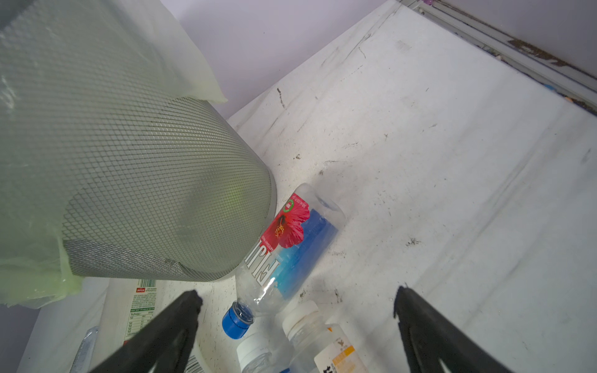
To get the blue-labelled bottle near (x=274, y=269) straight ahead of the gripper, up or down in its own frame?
Down
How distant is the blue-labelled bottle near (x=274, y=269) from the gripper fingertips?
Roughly 13.1cm
